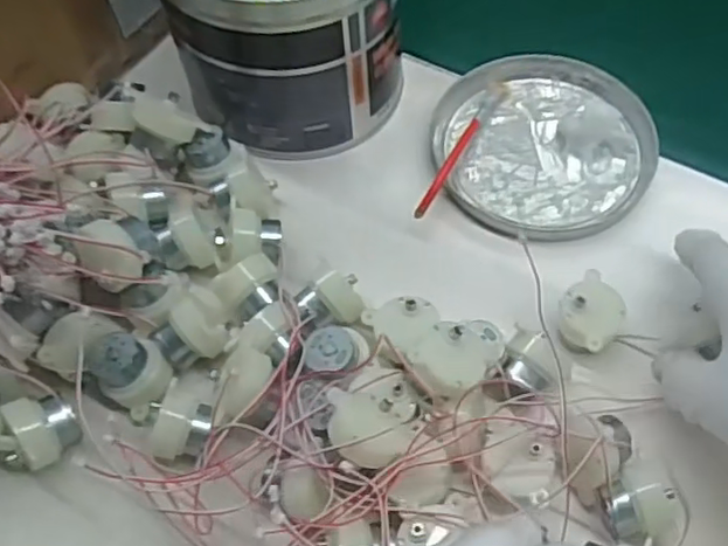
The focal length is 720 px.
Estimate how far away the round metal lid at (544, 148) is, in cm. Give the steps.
Endpoints: (429, 144), (658, 144)
True size ≈ 13.7 cm
Size in the image = 658 - 429 = 229 px
Distance = focal length × true size / size in the image = 720 × 13.7 / 229 = 43.1 cm
